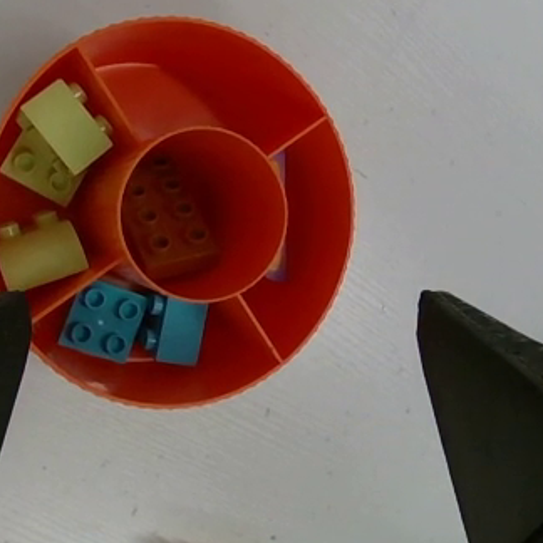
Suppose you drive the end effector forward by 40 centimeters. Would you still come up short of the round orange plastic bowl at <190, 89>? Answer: No.
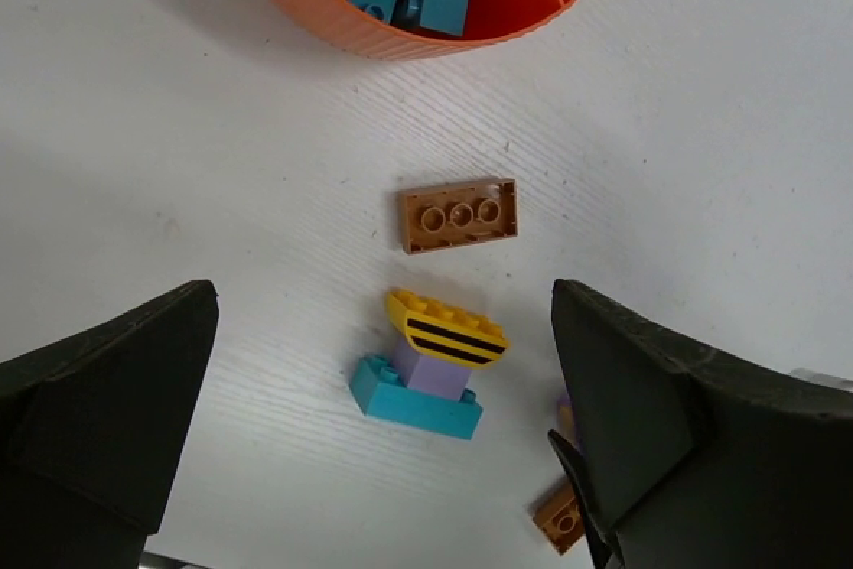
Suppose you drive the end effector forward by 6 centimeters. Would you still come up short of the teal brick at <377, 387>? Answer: No.
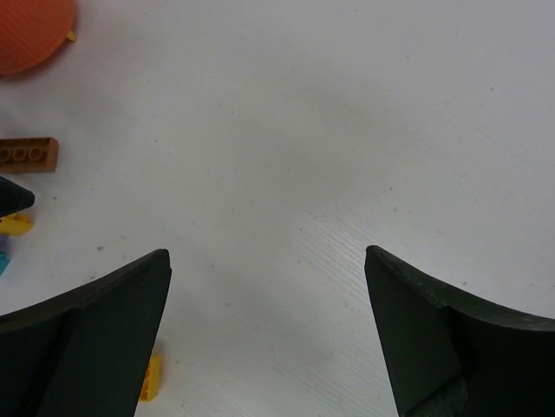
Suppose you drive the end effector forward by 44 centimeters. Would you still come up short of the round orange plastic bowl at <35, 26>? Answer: No.
